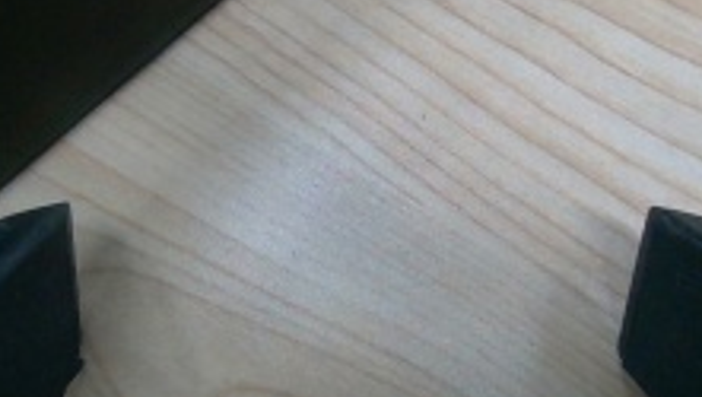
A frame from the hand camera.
camera to the spot at pixel (14, 331) distance pls
Measure in m.
Answer: ~0.069 m
camera to the spot at pixel (322, 144) distance pls
Measure in m.
Answer: ~0.118 m
camera to the spot at pixel (173, 290) distance pls
Measure in m.
Answer: ~0.103 m
camera to the spot at pixel (246, 106) distance pls
Measure in m.
Answer: ~0.120 m
camera to the spot at pixel (500, 366) distance pls
Measure in m.
Answer: ~0.102 m
